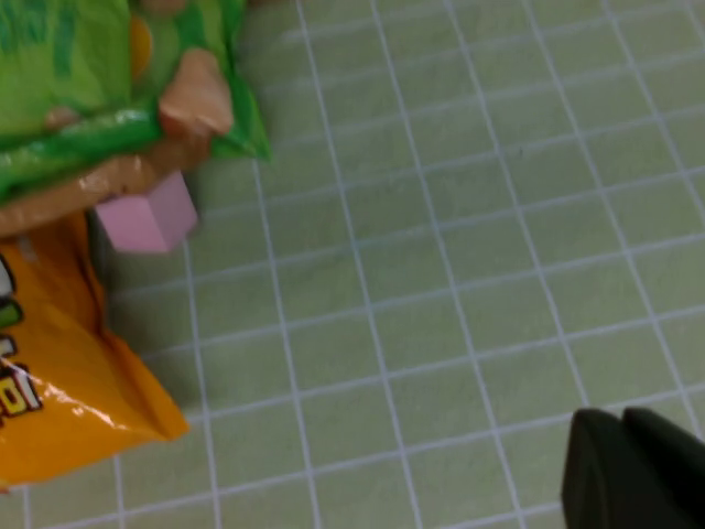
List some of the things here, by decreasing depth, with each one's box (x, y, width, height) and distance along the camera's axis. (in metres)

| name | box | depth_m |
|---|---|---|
| green snack bag | [0, 0, 270, 202] | 0.374 |
| pink block | [96, 172, 101, 80] | 0.357 |
| green snack bag | [0, 0, 131, 147] | 0.317 |
| orange snack bag | [0, 214, 187, 274] | 0.303 |

